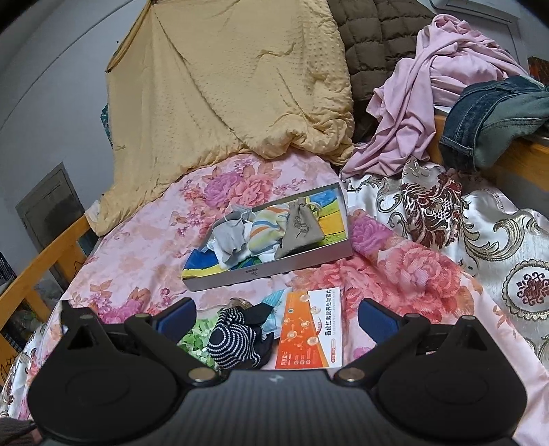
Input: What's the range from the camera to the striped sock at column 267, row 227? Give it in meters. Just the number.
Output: 0.533
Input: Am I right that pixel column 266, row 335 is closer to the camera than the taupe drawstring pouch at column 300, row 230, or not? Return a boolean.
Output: True
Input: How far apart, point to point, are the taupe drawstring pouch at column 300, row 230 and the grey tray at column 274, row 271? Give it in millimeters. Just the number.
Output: 89
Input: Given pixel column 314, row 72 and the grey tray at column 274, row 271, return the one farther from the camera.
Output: pixel column 314, row 72
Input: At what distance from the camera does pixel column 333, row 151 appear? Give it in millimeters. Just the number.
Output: 781
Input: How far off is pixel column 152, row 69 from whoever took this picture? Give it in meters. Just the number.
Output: 0.959
